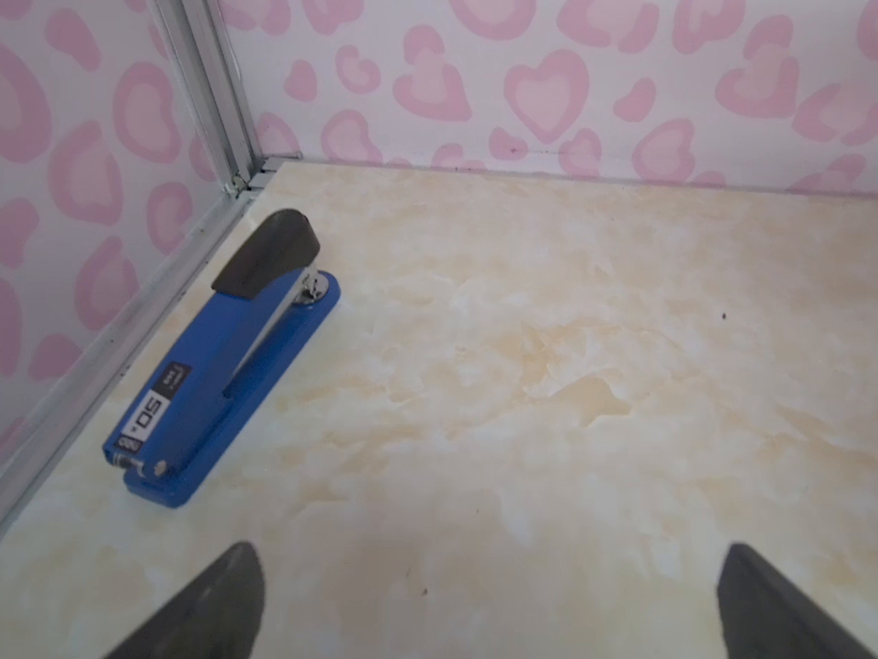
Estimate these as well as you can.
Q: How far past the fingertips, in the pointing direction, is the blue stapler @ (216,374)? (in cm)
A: 13.1 centimetres
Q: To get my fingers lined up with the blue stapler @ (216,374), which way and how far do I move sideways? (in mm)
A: left 133 millimetres
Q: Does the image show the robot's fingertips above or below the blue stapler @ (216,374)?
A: below
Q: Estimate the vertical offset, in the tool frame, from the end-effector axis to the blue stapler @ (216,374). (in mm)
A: down 49 millimetres
